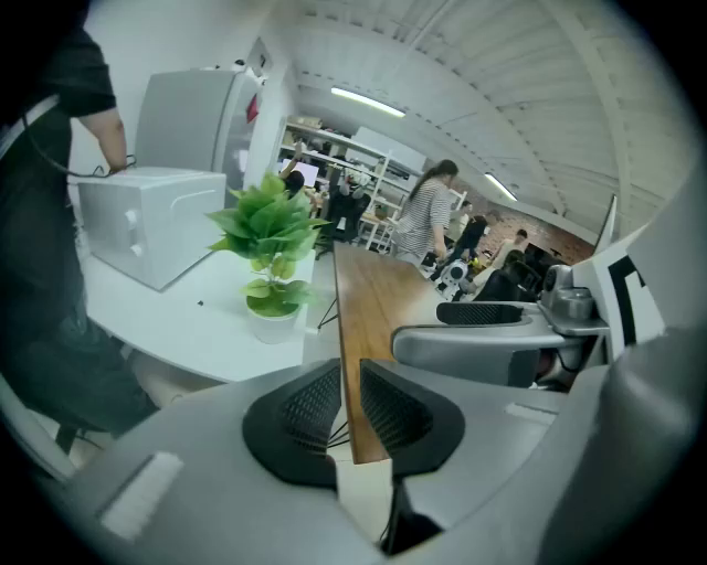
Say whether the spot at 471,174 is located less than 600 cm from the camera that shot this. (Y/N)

Y

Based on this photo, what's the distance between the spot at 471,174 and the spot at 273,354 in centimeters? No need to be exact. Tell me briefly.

Just about 565 cm.

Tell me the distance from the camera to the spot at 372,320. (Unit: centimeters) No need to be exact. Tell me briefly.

Roughly 52 cm.

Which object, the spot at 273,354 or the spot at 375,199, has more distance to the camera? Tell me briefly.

the spot at 375,199

